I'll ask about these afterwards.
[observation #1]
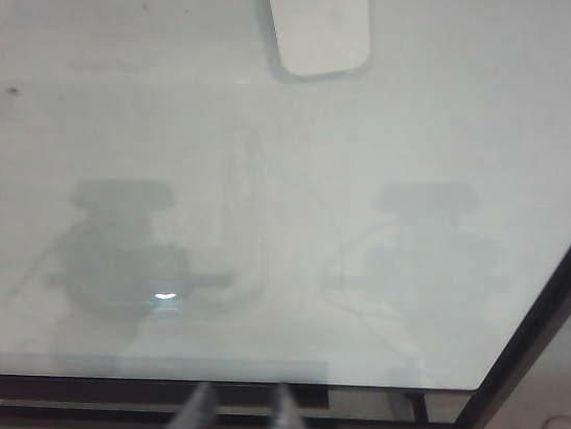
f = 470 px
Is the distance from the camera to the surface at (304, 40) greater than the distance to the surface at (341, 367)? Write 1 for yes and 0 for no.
0

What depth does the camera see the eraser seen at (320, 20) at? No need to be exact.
33 cm, roughly.

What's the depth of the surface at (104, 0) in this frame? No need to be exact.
33 cm, roughly.

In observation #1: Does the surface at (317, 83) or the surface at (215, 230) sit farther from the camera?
Farther: the surface at (215, 230)

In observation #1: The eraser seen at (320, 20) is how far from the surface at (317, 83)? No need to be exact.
I'd say 5 cm.

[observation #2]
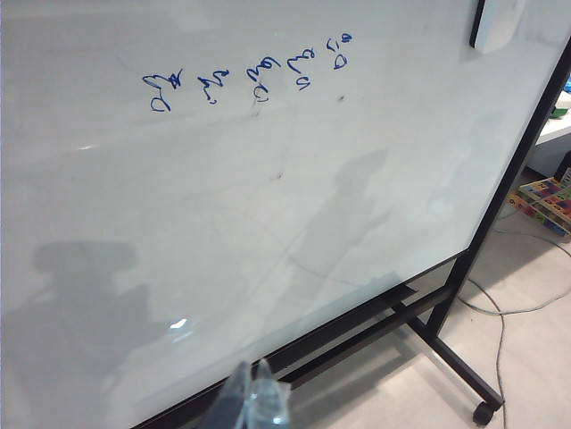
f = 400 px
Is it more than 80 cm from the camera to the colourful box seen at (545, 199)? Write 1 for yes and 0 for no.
1

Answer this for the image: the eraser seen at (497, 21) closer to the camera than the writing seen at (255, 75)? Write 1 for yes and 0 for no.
0

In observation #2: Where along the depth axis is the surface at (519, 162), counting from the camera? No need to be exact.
The surface at (519, 162) sits about 87 cm away.

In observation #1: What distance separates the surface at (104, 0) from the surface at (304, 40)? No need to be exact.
Around 14 cm.

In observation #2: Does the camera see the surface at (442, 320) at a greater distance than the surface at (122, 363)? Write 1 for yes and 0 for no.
1

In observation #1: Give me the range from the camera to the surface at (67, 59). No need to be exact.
Around 36 cm.

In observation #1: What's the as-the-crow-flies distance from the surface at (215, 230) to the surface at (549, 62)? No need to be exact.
I'd say 32 cm.

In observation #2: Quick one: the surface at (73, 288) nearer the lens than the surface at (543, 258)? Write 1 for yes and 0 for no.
1

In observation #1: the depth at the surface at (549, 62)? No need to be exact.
About 35 cm from the camera.

